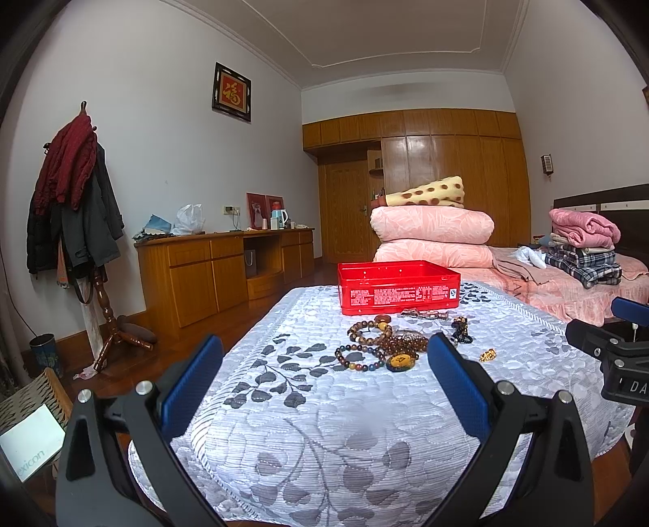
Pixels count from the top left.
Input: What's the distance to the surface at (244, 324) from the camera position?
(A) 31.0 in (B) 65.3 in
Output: B
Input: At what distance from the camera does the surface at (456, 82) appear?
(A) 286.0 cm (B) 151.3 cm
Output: A
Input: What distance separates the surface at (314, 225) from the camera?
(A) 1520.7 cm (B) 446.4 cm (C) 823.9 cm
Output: B
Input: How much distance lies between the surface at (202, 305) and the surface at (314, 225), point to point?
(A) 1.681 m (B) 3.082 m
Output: B
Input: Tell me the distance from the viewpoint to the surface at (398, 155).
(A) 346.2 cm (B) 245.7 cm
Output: A
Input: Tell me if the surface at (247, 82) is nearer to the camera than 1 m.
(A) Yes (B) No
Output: B
